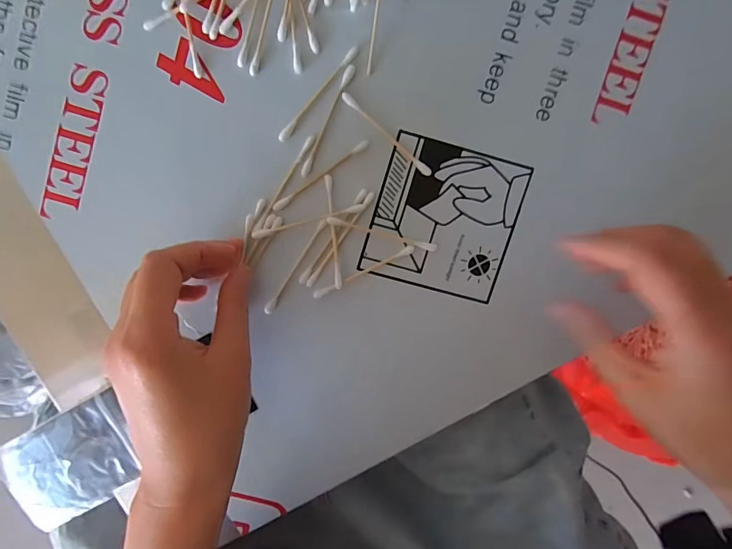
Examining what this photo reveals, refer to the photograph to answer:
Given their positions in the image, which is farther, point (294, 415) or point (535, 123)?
point (294, 415)

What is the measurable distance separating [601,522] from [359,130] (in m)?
0.31

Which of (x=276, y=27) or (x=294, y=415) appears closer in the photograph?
(x=276, y=27)

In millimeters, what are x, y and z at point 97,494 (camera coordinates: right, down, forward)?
(-183, 150, 284)

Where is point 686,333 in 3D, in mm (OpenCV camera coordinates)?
(142, 26, 184)

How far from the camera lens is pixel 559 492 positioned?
0.27 m

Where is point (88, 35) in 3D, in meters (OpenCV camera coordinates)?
(-0.167, -0.144, 0.249)

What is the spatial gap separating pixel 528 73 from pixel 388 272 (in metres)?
0.15

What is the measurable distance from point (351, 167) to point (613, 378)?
7.37 inches

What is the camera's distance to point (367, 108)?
0.26 metres

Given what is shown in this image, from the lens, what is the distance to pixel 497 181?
0.870ft

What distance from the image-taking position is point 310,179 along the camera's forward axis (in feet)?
0.85

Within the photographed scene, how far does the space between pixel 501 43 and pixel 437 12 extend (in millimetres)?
44

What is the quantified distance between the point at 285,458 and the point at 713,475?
24.3 centimetres

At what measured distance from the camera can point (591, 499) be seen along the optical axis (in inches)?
12.22

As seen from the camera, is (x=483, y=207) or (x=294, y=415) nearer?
(x=483, y=207)

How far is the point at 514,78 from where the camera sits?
0.844ft

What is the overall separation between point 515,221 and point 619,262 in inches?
3.12

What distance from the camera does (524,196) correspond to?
26.6 centimetres

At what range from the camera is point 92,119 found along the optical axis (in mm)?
257

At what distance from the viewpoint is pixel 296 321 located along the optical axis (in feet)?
0.94
